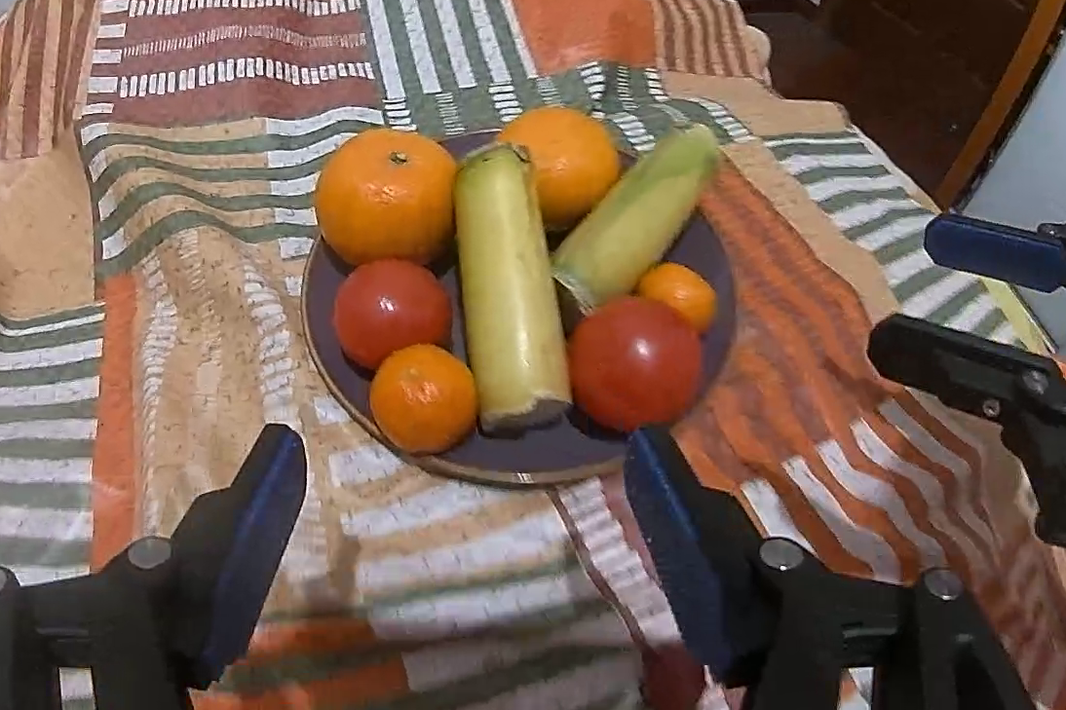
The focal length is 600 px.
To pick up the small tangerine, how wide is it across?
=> 3.7 centimetres
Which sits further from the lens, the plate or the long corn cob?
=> The plate
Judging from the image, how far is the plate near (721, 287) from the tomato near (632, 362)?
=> 8.3 centimetres
